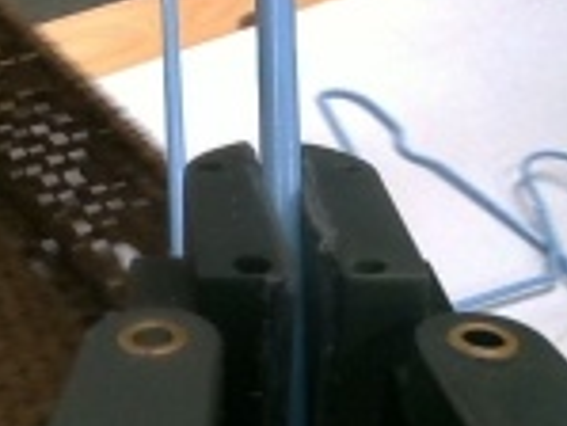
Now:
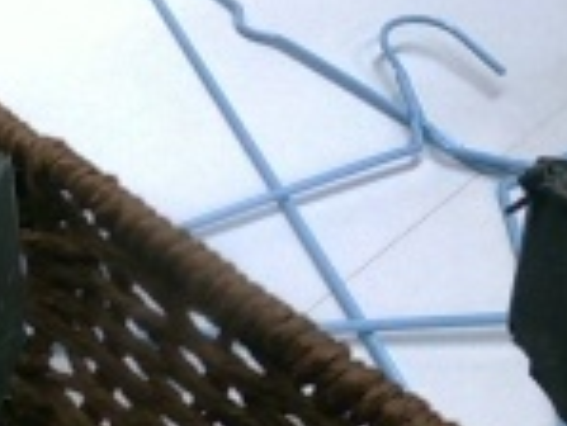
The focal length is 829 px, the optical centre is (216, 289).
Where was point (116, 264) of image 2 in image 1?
hidden
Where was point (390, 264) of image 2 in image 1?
hidden
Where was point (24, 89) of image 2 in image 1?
hidden
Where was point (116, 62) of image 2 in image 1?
hidden
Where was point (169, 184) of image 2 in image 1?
hidden
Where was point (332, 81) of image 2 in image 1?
[480, 205]
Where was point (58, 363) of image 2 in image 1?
out of view
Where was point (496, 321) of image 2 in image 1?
out of view
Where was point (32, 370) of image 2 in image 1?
out of view
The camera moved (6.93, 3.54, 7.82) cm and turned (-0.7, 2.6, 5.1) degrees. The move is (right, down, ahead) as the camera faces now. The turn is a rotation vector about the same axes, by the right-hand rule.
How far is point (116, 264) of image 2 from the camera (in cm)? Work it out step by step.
Same point in image 1: hidden, so can't triangulate
Depth by eye ≈ 17.4 cm
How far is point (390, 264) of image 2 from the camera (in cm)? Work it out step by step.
Same point in image 1: hidden, so can't triangulate
Depth by eye ≈ 32.6 cm
